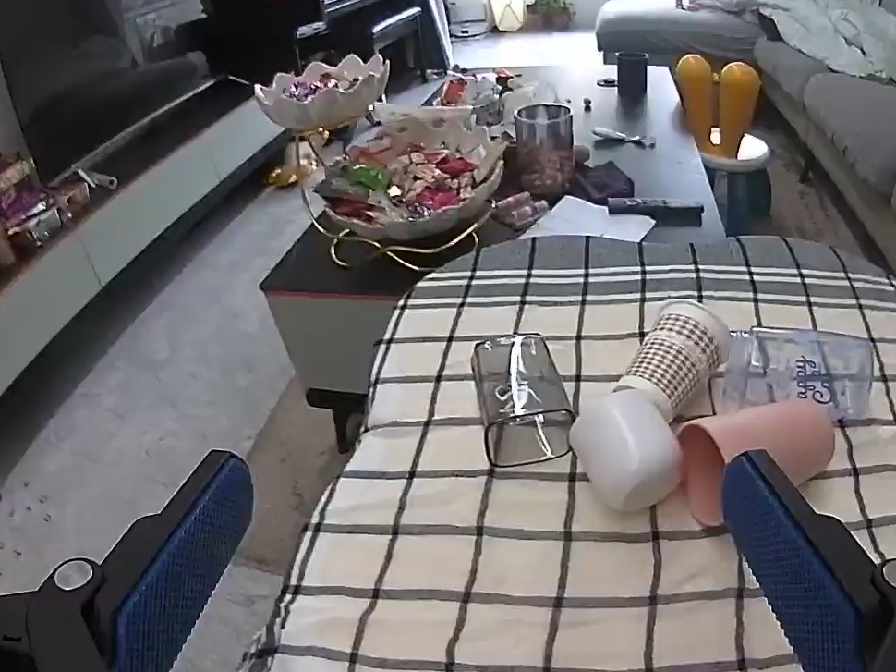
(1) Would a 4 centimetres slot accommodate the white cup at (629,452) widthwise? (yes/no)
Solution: no
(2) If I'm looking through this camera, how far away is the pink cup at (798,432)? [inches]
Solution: 13.3
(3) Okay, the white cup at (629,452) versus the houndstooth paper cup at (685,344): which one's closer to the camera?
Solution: white cup
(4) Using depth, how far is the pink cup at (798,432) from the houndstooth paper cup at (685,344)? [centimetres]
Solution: 11.6
